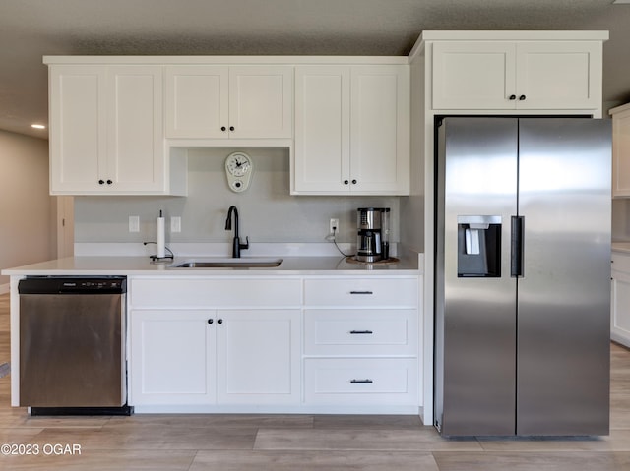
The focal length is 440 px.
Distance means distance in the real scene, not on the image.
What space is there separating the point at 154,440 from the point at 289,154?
1865 millimetres

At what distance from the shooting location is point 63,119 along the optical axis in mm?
2770

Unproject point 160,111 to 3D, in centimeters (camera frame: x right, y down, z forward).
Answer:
(-98, -79, 277)

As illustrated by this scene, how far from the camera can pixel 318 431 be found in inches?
94.0

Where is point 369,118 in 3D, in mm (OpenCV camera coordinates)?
(347, -743, 2777)

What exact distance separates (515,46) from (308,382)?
7.19ft

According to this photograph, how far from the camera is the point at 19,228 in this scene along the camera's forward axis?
6.17 meters

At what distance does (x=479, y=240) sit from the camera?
2.30m

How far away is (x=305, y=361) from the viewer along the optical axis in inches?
98.7

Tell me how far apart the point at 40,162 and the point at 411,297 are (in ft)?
21.1

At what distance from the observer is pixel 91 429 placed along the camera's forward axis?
2400 millimetres

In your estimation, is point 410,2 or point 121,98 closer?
point 410,2

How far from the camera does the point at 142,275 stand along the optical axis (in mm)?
2494

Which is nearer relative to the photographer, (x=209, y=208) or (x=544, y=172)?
(x=544, y=172)

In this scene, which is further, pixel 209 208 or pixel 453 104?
pixel 209 208

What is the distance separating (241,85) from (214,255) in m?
1.21

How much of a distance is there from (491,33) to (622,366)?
2.69 meters

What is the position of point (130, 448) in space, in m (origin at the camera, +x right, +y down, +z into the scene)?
(-0.93, 1.08, 2.21)

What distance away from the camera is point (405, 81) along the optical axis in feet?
9.09

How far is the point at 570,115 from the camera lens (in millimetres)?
2441

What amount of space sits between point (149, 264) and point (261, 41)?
1584 millimetres
